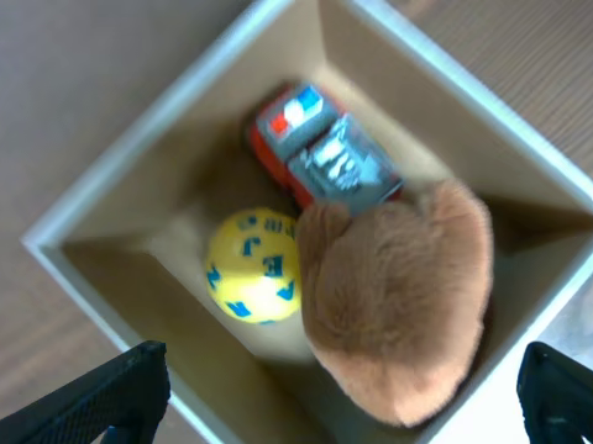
Do you know how far the fingertips are from the brown plush near (x=397, y=260)? In cm, please.
Something like 6.7 cm.
